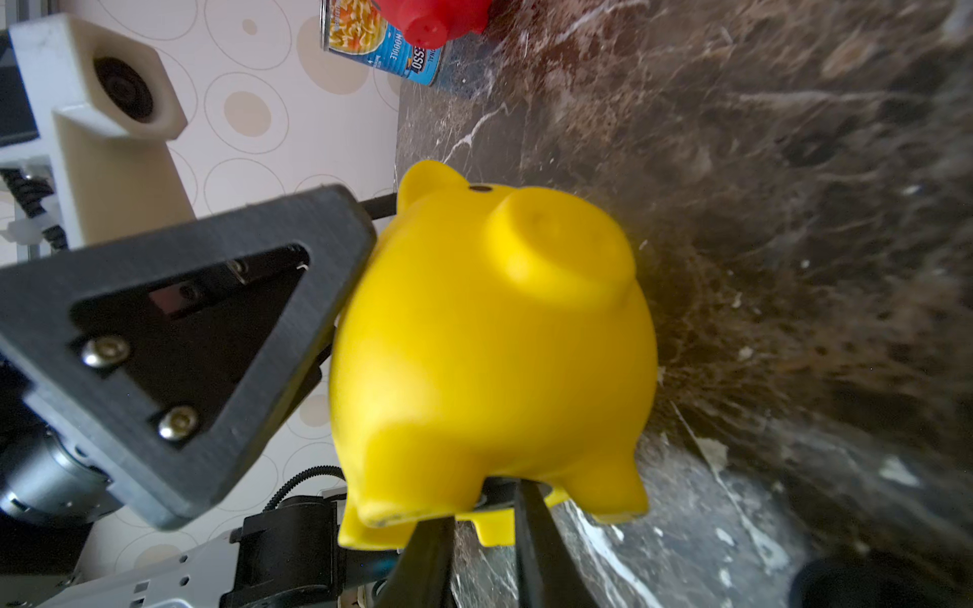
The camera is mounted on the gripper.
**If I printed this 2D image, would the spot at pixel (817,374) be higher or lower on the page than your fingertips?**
Higher.

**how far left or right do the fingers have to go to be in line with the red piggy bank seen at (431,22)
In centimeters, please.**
Left 3.5 centimetres.

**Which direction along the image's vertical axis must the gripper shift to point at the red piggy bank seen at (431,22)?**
Up.

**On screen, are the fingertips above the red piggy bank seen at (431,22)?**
No.

